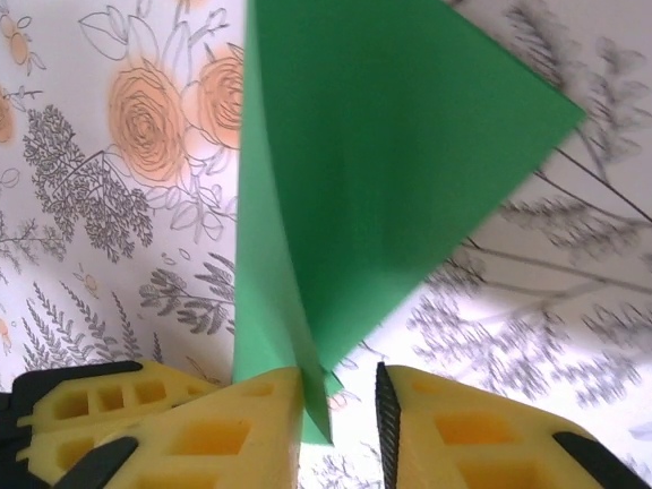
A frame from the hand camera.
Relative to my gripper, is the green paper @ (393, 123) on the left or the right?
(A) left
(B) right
B
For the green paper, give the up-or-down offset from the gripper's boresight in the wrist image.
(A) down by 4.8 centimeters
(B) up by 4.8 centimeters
B
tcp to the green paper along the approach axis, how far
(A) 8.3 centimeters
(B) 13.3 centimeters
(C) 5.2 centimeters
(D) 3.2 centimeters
D
